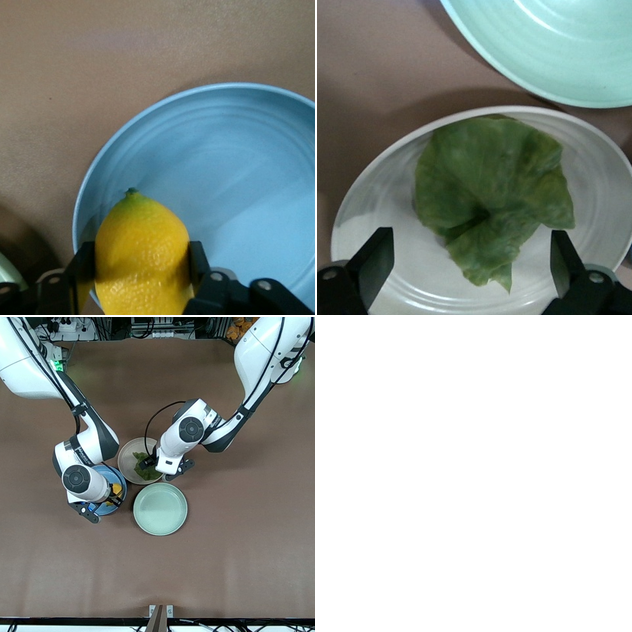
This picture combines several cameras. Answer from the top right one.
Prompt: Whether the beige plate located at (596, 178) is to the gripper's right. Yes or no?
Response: Yes.

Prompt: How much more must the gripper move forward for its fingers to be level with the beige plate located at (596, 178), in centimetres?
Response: 4.2 centimetres.

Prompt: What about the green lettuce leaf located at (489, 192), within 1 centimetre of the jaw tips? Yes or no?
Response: No.

